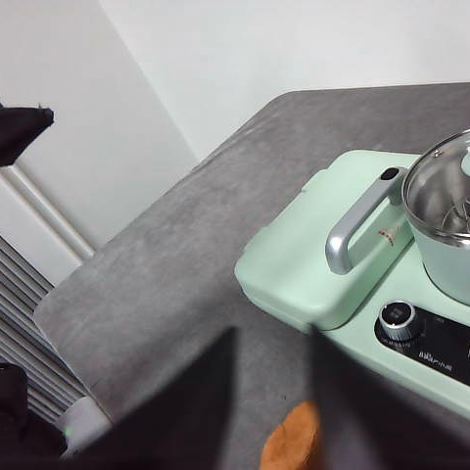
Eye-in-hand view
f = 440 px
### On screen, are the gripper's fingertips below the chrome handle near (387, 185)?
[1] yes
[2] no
[1]

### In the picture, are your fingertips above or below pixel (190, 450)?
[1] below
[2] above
[2]

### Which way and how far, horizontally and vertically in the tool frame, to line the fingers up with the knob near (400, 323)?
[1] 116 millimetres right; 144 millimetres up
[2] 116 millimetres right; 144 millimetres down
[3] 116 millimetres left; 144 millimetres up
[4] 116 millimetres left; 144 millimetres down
[2]

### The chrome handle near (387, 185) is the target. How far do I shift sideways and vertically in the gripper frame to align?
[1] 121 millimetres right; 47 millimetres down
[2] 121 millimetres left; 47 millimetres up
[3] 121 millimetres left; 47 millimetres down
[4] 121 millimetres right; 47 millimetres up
[1]

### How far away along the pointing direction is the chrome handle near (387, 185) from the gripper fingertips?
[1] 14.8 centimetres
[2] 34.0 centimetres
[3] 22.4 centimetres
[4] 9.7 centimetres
[2]

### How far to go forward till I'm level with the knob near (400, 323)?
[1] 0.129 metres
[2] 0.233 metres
[2]

